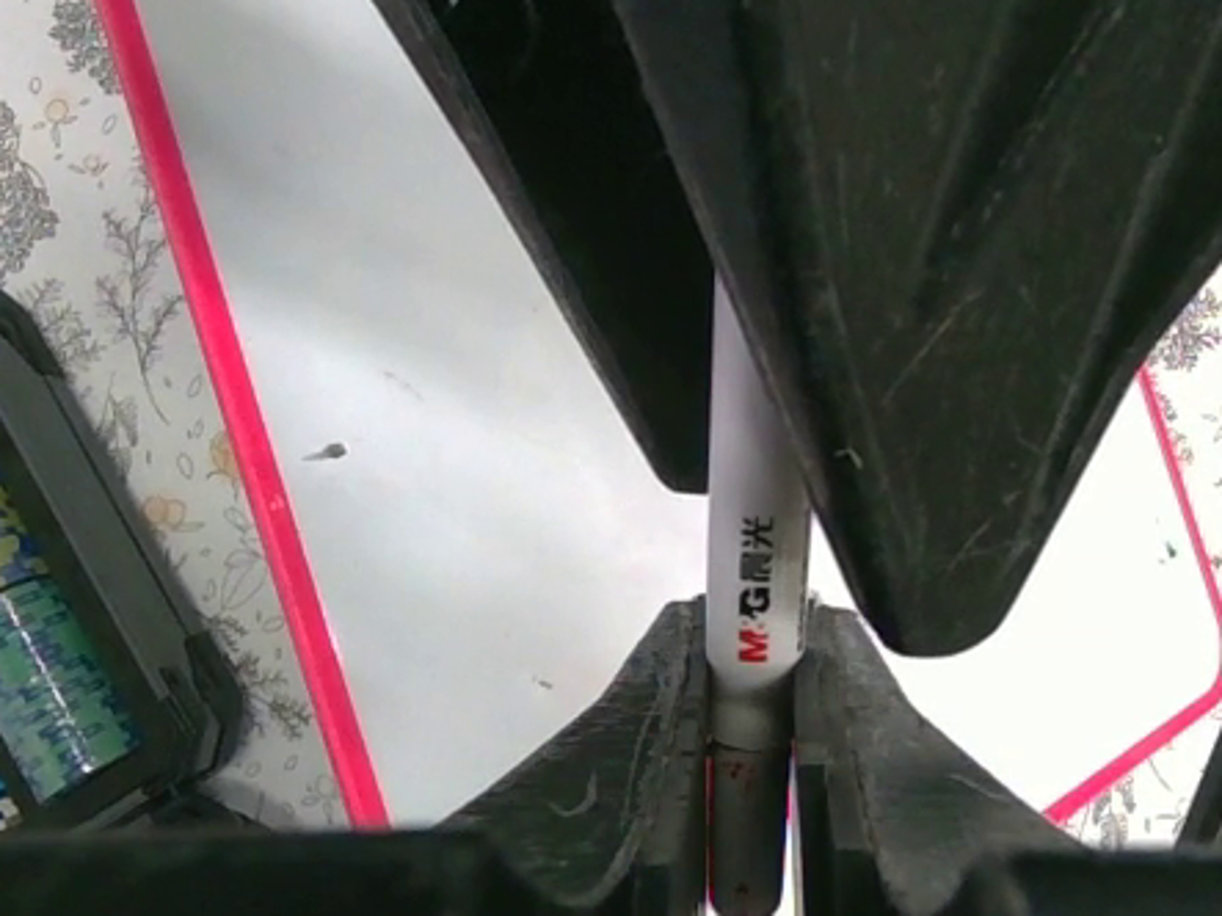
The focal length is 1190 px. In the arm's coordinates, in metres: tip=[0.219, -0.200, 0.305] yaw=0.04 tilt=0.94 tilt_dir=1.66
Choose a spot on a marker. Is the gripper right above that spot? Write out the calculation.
Marker: pixel (759, 511)
Spot straight below the gripper: (834, 586)
Gap right in the image ≈ 0.003 m
Gap up in the image ≈ 0.013 m
Image right, in the arm's axes = (cos(yaw), sin(yaw)) = (cos(0.04), sin(0.04)) = (0.999, 0.040)
Image up, in the arm's axes = (-sin(yaw), cos(yaw)) = (-0.040, 0.999)
Move = gap right * image right + gap up * image up = 0.003 * (0.999, 0.040) + 0.013 * (-0.040, 0.999) = (0.002, 0.013) m
Goal = tip + move = (0.219, -0.200) + (0.002, 0.013) = (0.221, -0.187) m
Length of the move = sqrt(0.002^2 + 0.013^2) = 0.013 m
Lined up (within 0.02 m)? 0.013 < 0.02, so yes
